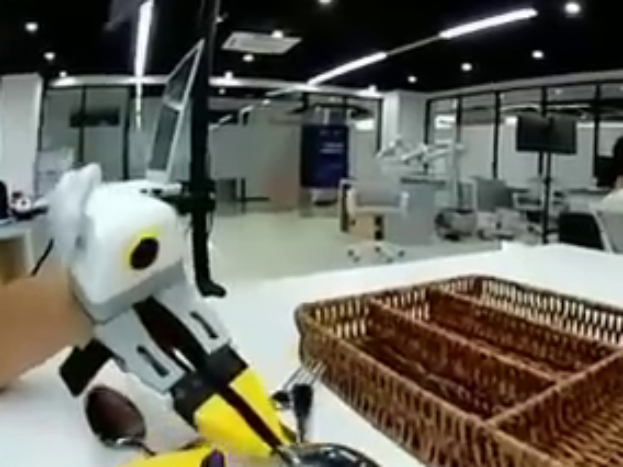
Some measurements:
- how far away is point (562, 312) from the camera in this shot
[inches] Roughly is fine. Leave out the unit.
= 17
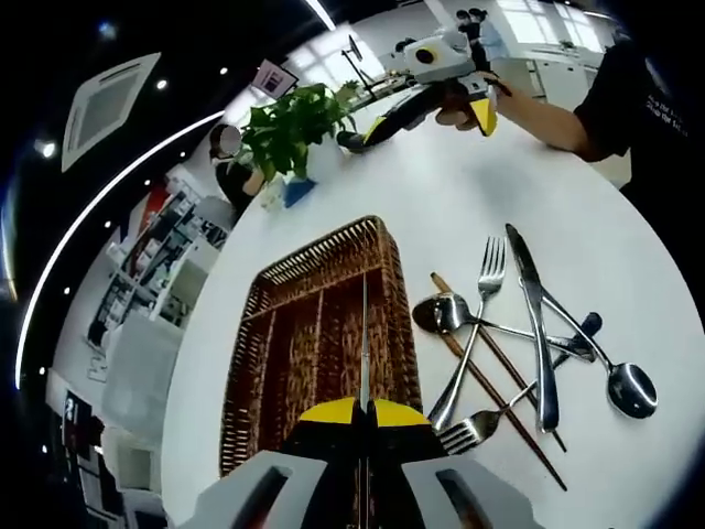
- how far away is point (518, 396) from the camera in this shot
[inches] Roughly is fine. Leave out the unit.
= 6
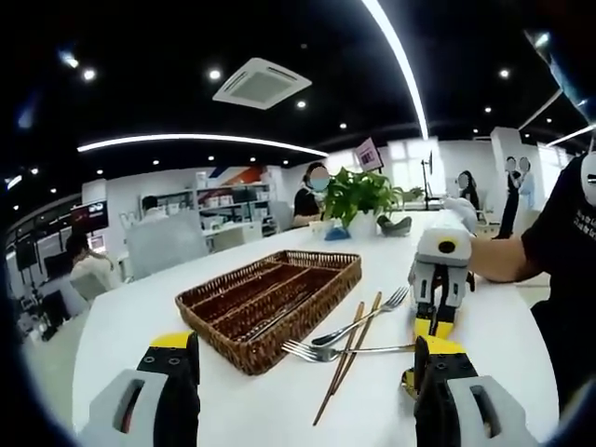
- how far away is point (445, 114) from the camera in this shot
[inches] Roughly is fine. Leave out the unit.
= 109
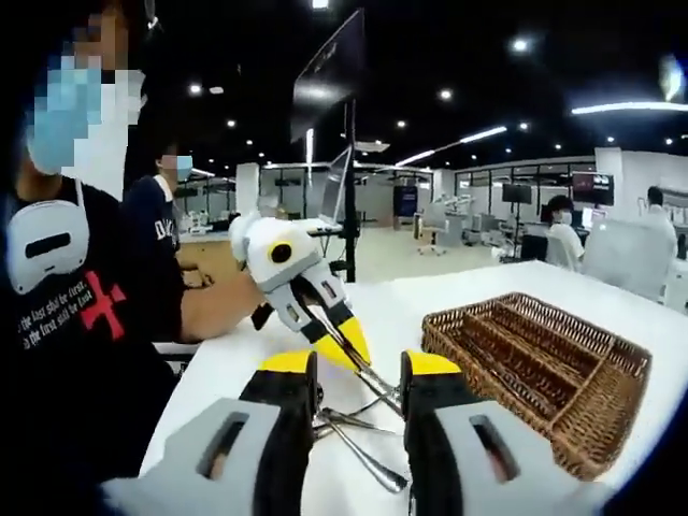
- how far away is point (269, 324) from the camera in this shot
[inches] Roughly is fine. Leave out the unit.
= 19
